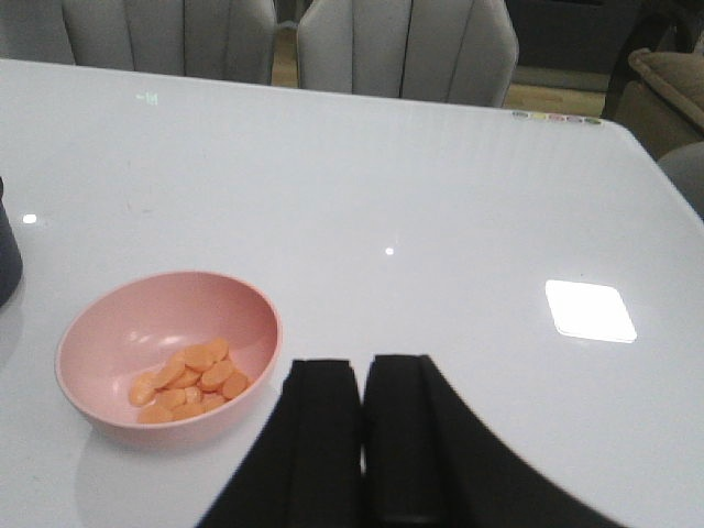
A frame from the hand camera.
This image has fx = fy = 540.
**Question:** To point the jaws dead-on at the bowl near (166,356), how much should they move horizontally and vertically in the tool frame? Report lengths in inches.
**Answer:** 5.2 in to the left / 5.2 in down

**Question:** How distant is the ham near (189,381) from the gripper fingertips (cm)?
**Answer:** 27.8 cm

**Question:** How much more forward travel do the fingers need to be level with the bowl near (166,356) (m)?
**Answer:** 0.233 m

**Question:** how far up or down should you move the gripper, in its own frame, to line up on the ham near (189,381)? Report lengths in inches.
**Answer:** 5.5 in down

